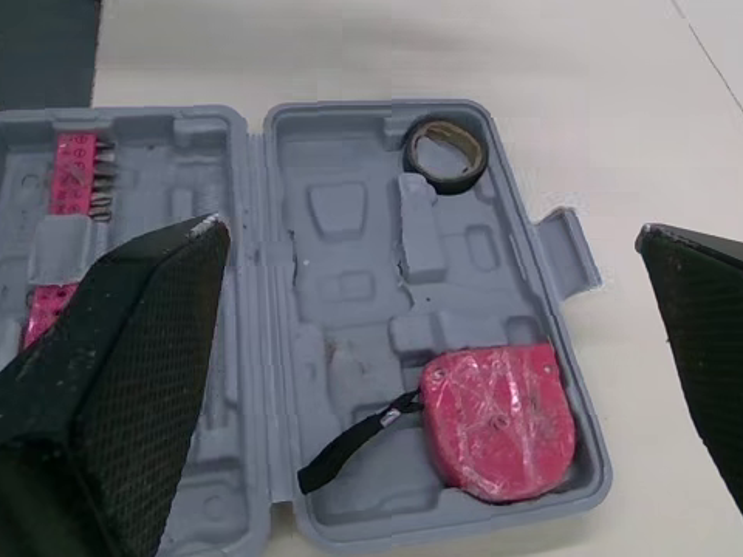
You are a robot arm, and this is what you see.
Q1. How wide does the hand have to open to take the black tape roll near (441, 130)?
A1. It measures about 4.3 centimeters.

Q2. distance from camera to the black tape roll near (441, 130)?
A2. It's roughly 31.8 centimeters from the lens.

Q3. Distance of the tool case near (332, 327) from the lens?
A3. It's roughly 25.8 centimeters from the lens.

